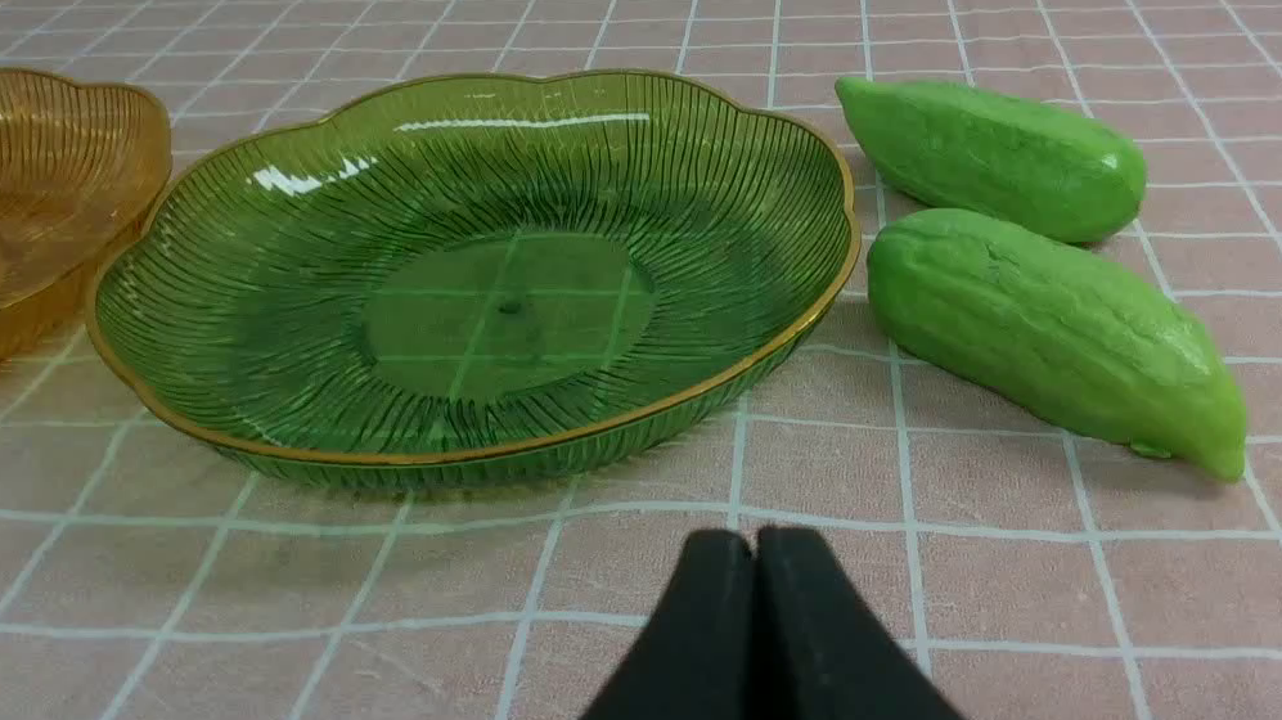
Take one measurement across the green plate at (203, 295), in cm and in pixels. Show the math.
Real span ≈ 23.5 cm
Opposite edges: (90, 320), (861, 239)
Apparent span = sqrt((861 - 90)^2 + (320 - 239)^2) = 775 px
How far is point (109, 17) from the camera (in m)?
0.686
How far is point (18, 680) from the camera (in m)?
0.289
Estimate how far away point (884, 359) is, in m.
0.383
